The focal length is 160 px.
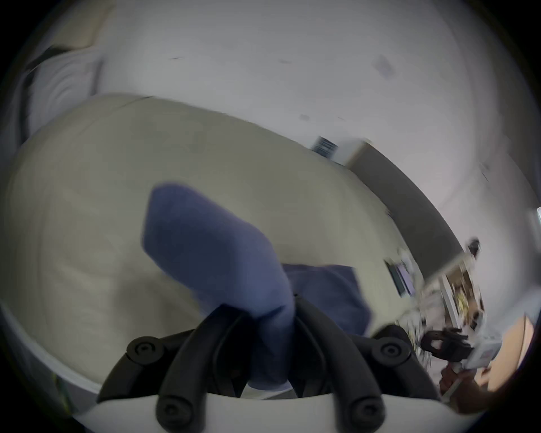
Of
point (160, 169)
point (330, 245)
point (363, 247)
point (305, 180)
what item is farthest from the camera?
point (305, 180)

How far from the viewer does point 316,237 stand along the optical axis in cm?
43.4

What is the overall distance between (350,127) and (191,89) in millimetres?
1209

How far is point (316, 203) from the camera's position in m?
0.577

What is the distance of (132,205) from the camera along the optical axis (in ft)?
0.783

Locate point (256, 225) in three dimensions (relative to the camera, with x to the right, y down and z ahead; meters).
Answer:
(-0.033, 0.020, 0.362)

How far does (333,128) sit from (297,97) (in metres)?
0.401

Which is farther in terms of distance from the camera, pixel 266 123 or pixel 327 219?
pixel 266 123

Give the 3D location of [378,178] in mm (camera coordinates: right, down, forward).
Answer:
(749, -268, 931)

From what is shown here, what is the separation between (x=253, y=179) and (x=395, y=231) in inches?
34.49

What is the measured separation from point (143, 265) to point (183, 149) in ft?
1.357

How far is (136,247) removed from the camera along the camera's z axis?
19.6cm

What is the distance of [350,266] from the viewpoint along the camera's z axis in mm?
411

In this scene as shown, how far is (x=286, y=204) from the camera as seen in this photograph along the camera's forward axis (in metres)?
0.487

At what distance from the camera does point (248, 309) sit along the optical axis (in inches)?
2.87

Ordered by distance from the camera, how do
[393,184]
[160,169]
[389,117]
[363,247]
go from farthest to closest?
[389,117] > [393,184] > [363,247] > [160,169]

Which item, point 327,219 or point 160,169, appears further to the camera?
point 327,219

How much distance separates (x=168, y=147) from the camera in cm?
42.7

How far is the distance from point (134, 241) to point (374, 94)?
1.668 metres

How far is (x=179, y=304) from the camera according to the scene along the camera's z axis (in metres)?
0.178

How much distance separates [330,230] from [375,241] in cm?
27.0

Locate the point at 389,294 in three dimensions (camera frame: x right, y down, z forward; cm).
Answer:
(39.2, 25.4, 39.3)

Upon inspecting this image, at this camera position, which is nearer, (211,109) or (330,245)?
(330,245)
